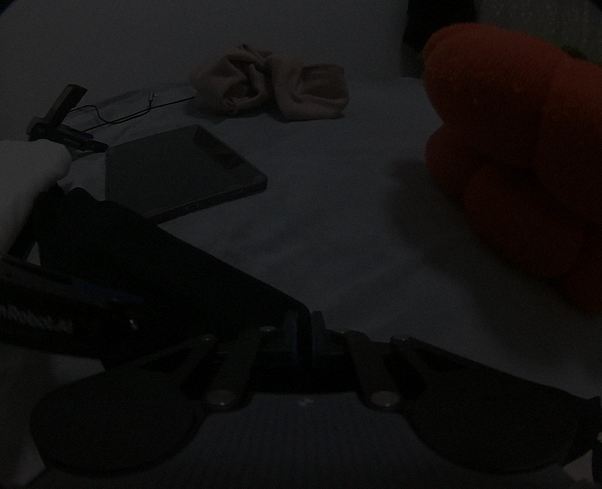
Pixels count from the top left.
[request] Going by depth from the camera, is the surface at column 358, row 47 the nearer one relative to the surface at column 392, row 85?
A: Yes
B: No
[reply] B
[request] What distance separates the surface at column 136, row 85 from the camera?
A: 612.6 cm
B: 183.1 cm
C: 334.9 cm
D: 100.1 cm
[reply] D
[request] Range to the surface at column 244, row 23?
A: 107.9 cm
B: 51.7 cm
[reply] A
